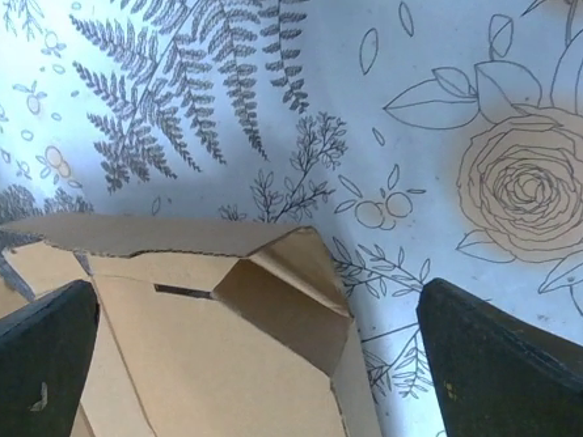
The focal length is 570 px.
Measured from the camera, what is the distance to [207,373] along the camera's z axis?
0.24 meters

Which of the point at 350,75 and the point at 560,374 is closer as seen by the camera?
the point at 560,374

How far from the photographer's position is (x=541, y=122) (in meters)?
0.14

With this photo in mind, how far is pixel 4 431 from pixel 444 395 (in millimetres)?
93

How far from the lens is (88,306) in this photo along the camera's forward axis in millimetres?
138

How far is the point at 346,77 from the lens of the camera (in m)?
0.17

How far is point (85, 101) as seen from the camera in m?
0.22

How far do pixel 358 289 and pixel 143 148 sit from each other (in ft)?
0.32

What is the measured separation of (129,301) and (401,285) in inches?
5.04

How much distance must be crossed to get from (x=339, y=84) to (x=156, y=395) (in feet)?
0.59

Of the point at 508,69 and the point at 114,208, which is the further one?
the point at 114,208

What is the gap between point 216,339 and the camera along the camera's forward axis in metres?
0.23

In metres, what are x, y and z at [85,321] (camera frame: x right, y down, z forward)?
(-0.051, 0.025, 0.137)

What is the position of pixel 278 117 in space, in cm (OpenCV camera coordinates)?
(-0.4, -3.3, 18.3)

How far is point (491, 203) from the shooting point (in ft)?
0.52

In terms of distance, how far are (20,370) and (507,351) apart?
0.09 m

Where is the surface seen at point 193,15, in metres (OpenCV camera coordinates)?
(-0.032, -0.066, 0.184)

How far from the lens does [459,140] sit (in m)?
0.16

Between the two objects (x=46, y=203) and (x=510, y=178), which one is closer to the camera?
(x=510, y=178)

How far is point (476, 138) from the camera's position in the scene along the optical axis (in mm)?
155

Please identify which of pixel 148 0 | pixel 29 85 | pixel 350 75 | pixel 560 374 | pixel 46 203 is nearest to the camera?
pixel 560 374

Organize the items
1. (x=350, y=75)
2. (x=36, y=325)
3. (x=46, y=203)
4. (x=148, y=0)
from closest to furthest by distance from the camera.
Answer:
(x=36, y=325)
(x=350, y=75)
(x=148, y=0)
(x=46, y=203)

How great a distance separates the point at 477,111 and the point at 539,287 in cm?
5.2
